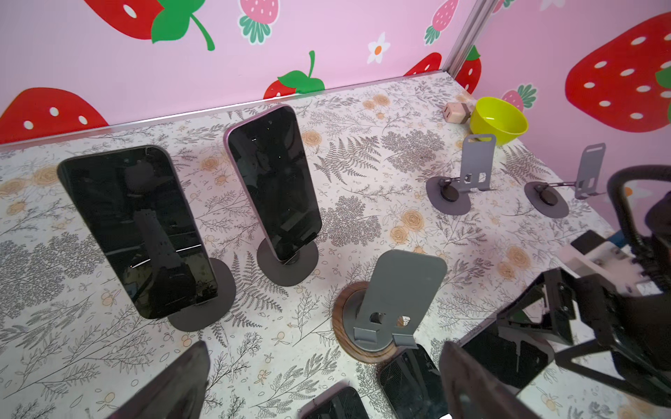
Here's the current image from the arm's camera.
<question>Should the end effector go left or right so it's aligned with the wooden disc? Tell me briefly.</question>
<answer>Going by the photo, right.</answer>
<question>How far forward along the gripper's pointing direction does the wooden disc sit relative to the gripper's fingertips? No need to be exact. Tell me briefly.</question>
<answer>The wooden disc is 12 centimeters ahead.</answer>
